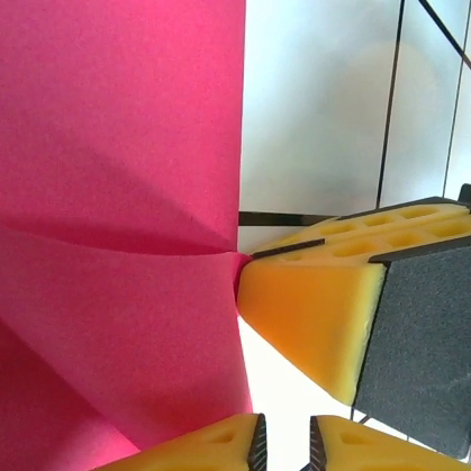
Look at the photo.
TCP approach offset of the pink sheet at <83, 124>: 15 millimetres
sideways move to the pink sheet at <83, 124>: 38 millimetres to the left
Image vertical correction to aim the gripper at the pink sheet at <83, 124>: Up
